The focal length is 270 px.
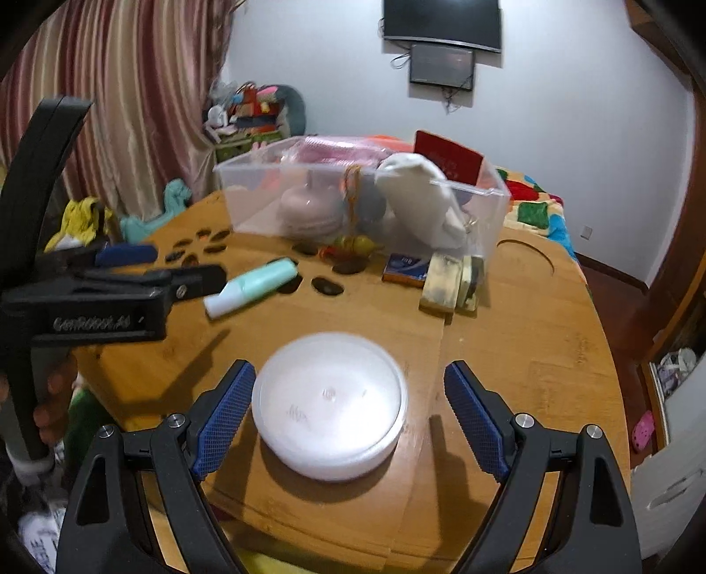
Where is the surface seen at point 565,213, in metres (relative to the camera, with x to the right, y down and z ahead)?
(1.527, -0.558, 1.393)

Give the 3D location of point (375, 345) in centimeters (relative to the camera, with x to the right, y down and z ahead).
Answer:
(1.2, 2.2, 11.4)

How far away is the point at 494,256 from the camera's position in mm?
238

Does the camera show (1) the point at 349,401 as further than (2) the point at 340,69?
No

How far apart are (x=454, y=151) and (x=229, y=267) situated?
23.4 cm

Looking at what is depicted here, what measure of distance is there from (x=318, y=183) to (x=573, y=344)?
0.24m

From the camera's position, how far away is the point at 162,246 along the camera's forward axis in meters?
0.26

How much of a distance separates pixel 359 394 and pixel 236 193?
0.22m

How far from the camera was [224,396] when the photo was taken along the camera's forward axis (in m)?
0.08

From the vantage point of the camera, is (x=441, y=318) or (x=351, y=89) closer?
(x=441, y=318)

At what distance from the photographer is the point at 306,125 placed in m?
1.73

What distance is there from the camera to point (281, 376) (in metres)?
0.10

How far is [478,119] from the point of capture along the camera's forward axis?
1.31 meters

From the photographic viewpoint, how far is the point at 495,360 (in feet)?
0.49

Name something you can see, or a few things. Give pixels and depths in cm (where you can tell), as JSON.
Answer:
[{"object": "clear plastic bin", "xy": [247, 176]}, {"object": "blue card box", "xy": [406, 267], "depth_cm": 20.1}, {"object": "round white container", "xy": [328, 404], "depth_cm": 9.7}, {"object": "mint-green bottle", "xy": [251, 287], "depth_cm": 17.9}, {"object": "round wooden table", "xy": [529, 335], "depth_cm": 16.1}]

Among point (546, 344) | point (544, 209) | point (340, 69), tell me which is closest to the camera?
point (546, 344)

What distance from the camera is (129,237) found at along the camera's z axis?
4.158 feet

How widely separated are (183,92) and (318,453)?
216.7 centimetres
